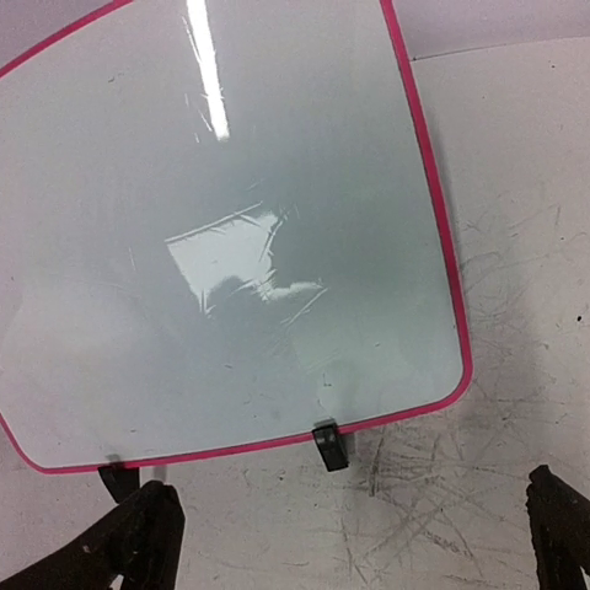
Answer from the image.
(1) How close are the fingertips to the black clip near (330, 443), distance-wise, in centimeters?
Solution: 15 centimetres.
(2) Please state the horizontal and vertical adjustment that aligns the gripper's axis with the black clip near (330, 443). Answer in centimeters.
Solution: Left: 1 centimetre, down: 10 centimetres.
